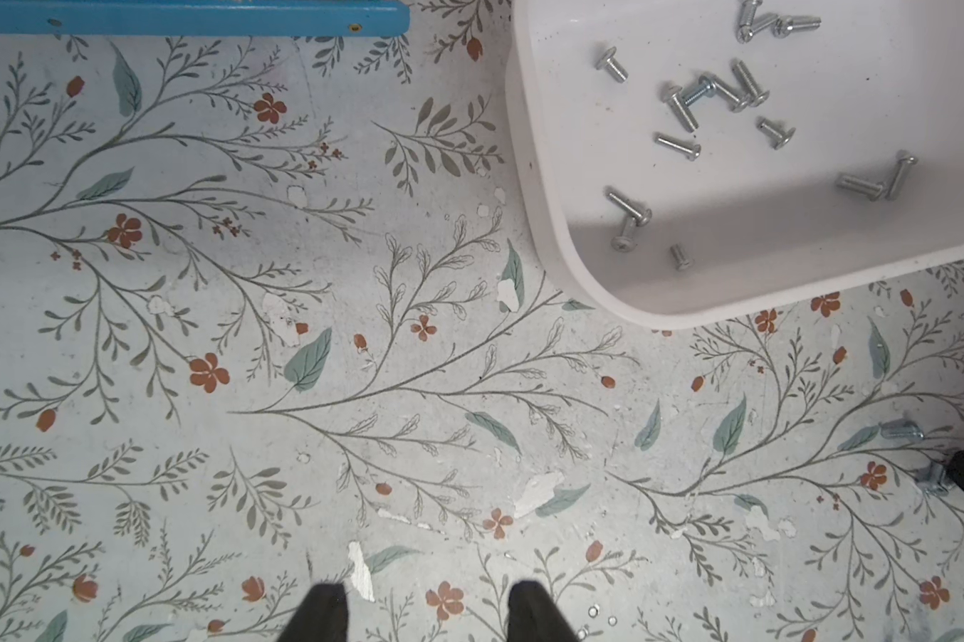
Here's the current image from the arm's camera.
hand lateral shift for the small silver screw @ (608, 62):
0.086 m right
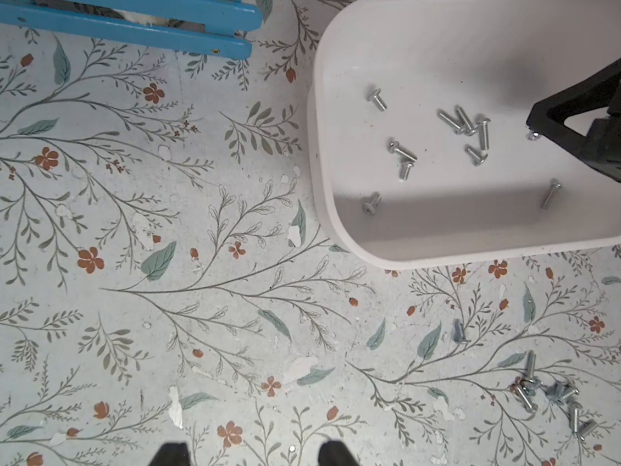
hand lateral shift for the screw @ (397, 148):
0.107 m right
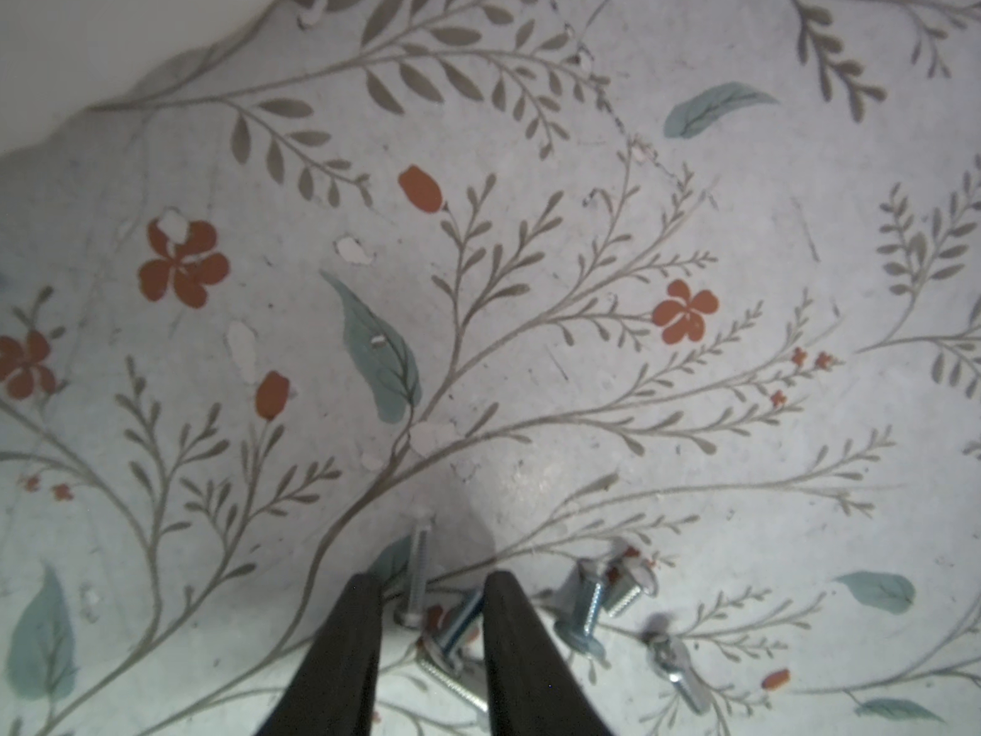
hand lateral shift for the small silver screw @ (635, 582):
0.046 m right
